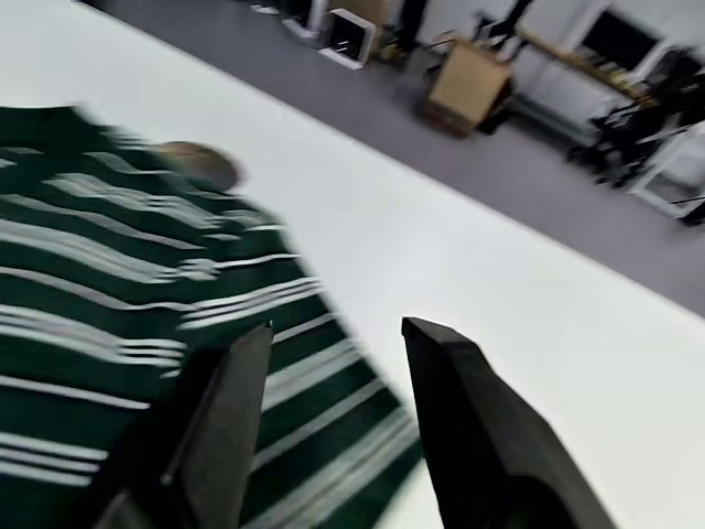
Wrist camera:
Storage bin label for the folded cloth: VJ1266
Checking: how far is the point at (x=180, y=467) from my camera right now in inches?
About 2.1 inches from the camera.
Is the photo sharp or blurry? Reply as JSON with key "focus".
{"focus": "blurry"}
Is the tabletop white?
Yes, it's white.
From the camera, how far is the striped fabric at (x=98, y=274) in inches?
6.5 inches from the camera.
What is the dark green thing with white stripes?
A piece of striped fabric.
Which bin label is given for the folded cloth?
The folded cloth goes in the bin labelled VJ1266.
